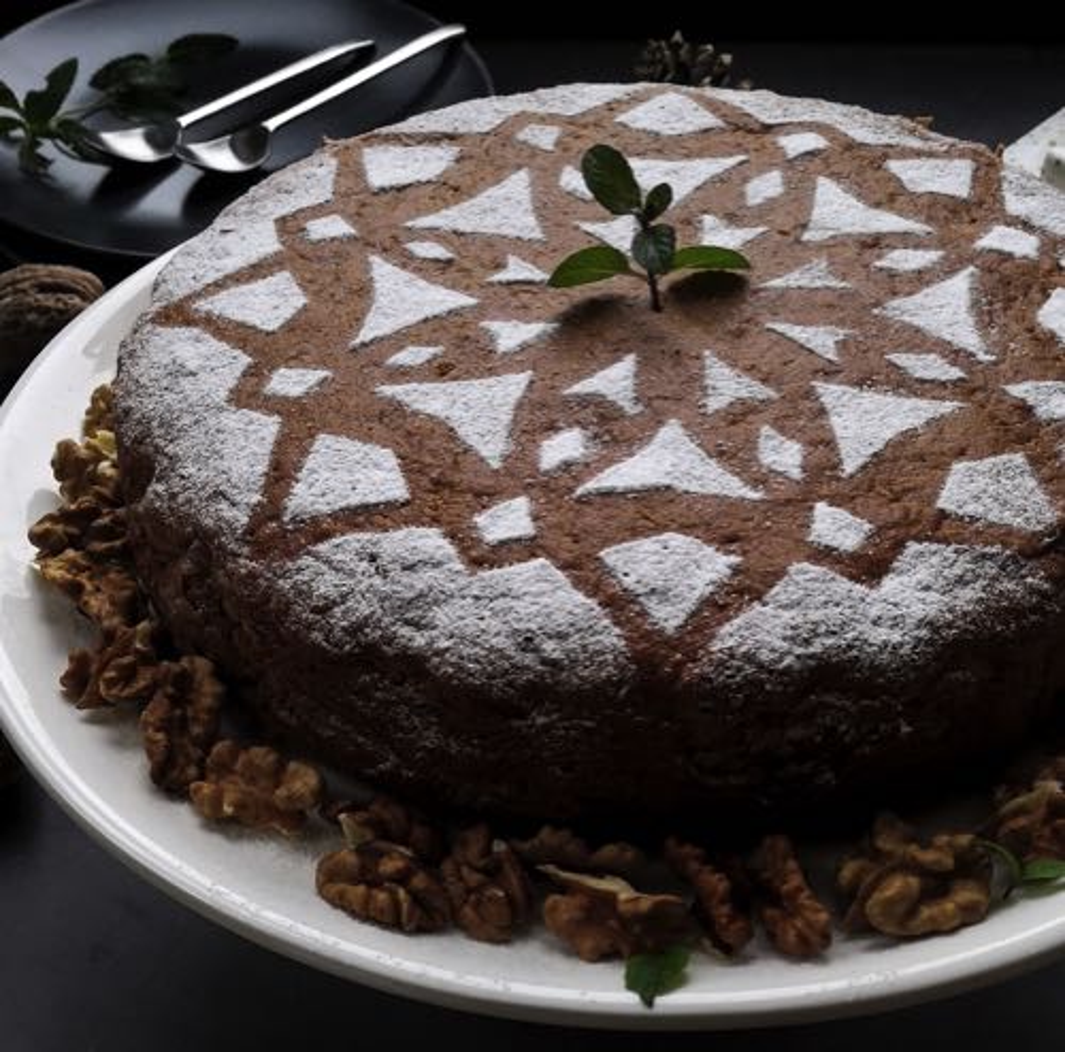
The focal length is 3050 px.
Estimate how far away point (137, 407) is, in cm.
78.8
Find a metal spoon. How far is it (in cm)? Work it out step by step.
Position in the image: (177, 126)
Edge pixels: (103, 152), (371, 41)
Size in pixels = √((371 - 103)² + (152 - 41)²) = 290 px
Real size ≈ 10.4 cm
Distance from the camera = focal length × real size / size in pixels = 3050 × 10.4 / 290 = 109.4 cm
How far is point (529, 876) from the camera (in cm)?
71.8
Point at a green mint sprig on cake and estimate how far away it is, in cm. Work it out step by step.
Position in the image: (646, 237)
Edge pixels: (582, 175), (746, 269)
Size in pixels = √((746 - 582)² + (269 - 175)²) = 189 px
Real size ≈ 4.9 cm
Distance from the camera = focal length × real size / size in pixels = 3050 × 4.9 / 189 = 79.1 cm
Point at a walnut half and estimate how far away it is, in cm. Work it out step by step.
Position in the image: (612, 916)
Edge pixels: (544, 903), (691, 931)
Size in pixels = √((691 - 544)² + (931 - 903)²) = 150 px
Real size ≈ 3.4 cm
Distance from the camera = focal length × real size / size in pixels = 3050 × 3.4 / 150 = 69.1 cm
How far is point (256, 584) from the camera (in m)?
0.74
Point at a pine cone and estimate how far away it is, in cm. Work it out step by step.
Position in the image: (686, 64)
Edge pixels: (640, 56), (750, 84)
Size in pixels = √((750 - 640)² + (84 - 56)²) = 114 px
Real size ≈ 4.0 cm
Distance from the camera = focal length × real size / size in pixels = 3050 × 4.0 / 114 = 107.0 cm
